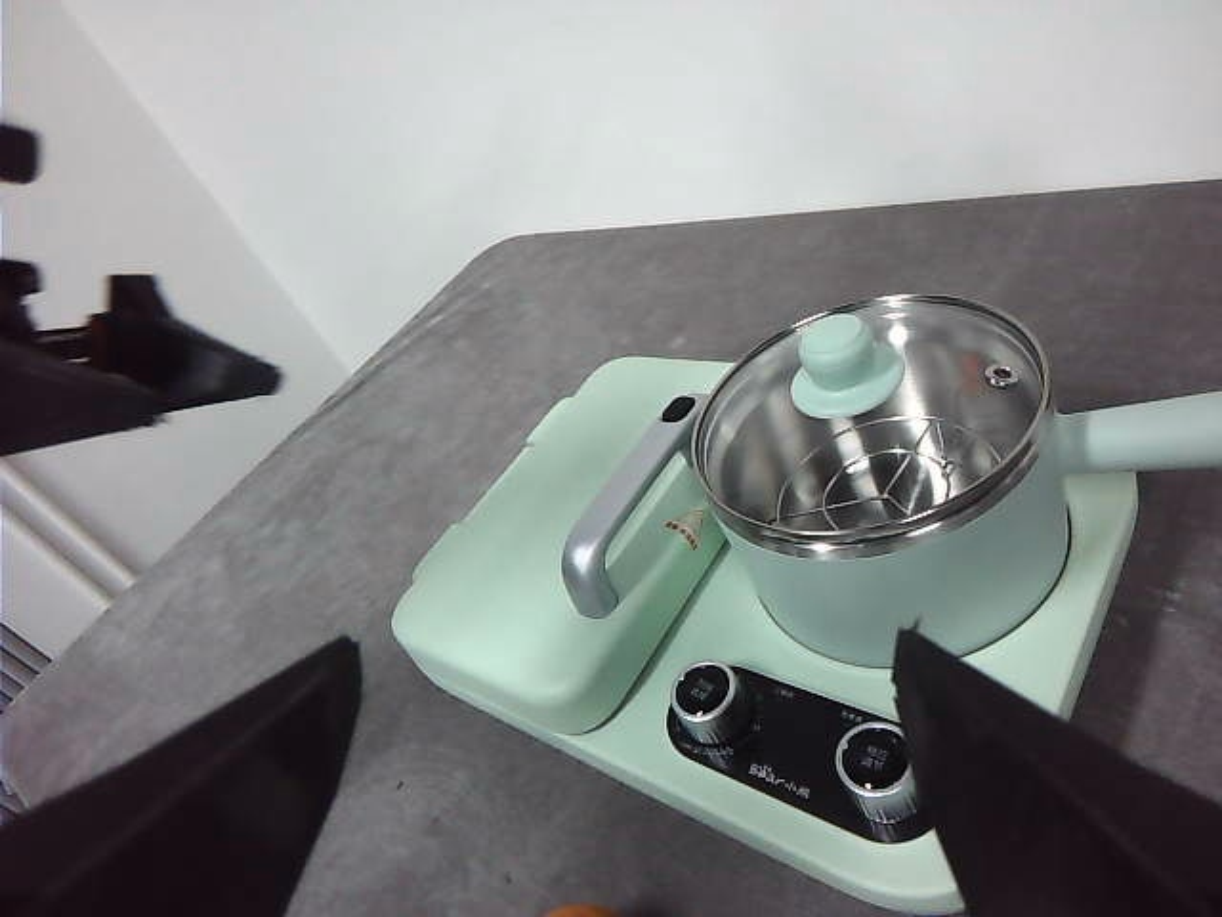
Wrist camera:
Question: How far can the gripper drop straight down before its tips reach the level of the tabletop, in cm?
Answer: 30.6 centimetres

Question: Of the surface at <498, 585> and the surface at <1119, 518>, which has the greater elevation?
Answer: the surface at <498, 585>

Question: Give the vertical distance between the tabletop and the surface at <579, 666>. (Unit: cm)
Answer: 8.5 centimetres

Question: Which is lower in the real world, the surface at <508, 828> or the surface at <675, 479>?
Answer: the surface at <508, 828>

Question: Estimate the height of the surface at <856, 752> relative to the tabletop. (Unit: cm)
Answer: 7.2 centimetres

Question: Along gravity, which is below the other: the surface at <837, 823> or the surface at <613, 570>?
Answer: the surface at <837, 823>

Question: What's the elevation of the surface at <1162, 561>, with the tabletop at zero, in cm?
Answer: 0.0 centimetres

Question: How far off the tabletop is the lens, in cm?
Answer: 39.9 centimetres

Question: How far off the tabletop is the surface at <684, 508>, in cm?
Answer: 8.9 centimetres

